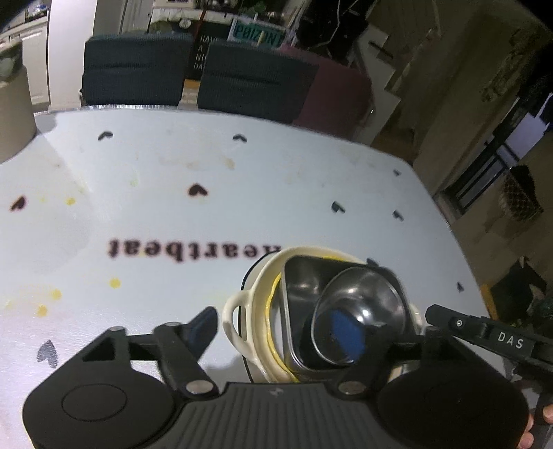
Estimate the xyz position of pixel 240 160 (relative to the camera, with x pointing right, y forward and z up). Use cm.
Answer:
(-6.0, 41.4, 15.4)

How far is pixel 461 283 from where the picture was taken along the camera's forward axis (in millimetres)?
453

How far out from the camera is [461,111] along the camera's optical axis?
5.697 feet

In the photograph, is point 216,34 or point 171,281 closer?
point 171,281

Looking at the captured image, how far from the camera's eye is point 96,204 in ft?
0.91

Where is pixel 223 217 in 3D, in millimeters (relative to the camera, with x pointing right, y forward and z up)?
(-70, 335, 45)

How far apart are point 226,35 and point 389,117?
5.630ft

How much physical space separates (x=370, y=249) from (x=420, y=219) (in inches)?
8.70

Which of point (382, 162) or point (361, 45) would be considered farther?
point (361, 45)

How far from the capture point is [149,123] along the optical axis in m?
0.40

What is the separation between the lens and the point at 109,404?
4.6 centimetres

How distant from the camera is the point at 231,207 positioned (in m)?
0.35

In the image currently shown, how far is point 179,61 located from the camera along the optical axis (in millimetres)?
603

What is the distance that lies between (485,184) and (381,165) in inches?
84.22

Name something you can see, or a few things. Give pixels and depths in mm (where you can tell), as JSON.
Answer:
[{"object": "square steel tray", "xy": [297, 311]}, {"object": "white tablecloth", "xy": [242, 207], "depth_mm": 356}, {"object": "round steel bowl", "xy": [359, 325]}, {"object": "cream two-handled dish", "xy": [238, 318]}]

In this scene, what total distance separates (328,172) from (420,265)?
0.821 ft

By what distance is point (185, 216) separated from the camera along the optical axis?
31.6 centimetres

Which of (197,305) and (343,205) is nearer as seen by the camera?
(197,305)
